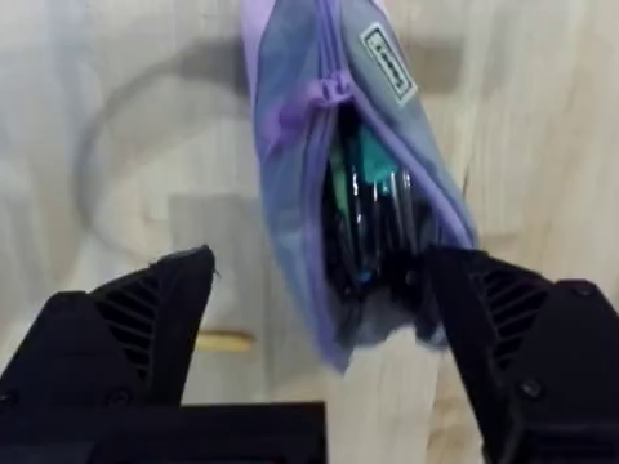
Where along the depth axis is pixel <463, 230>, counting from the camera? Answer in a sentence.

Seen from the camera, pixel <463, 230> lies at a depth of 197mm.

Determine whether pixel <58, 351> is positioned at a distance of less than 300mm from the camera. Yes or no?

yes

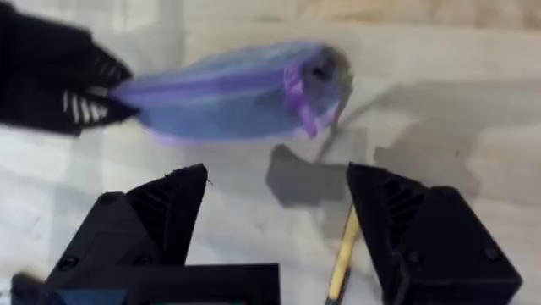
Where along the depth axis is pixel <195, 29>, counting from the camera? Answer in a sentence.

Seen from the camera, pixel <195, 29> lies at a depth of 342mm.

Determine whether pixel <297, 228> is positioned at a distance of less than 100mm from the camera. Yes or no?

no

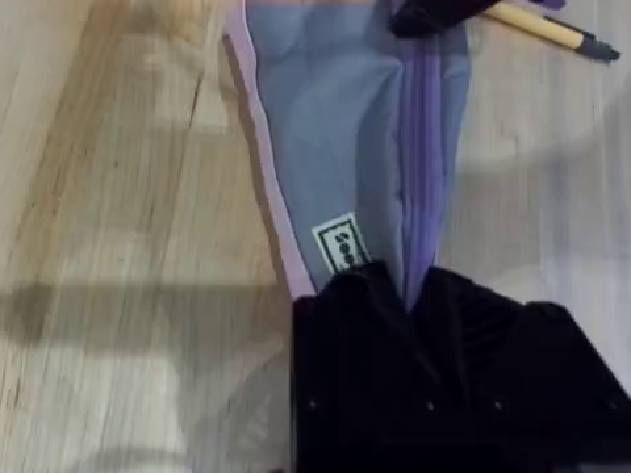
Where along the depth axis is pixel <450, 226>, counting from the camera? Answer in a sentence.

Seen from the camera, pixel <450, 226> lies at a depth of 302mm.

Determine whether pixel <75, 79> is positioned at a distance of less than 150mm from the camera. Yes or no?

no

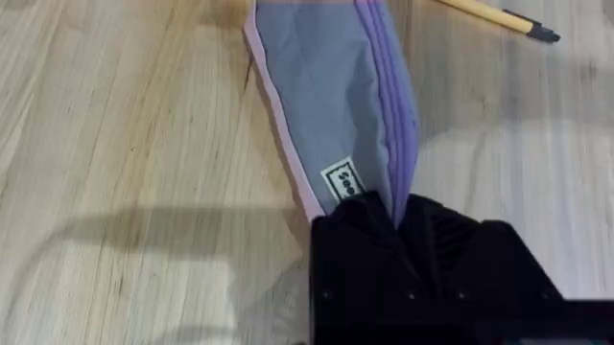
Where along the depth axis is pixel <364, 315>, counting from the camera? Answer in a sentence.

Seen from the camera, pixel <364, 315> lies at a depth of 111mm.

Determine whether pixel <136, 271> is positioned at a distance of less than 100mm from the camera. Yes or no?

no

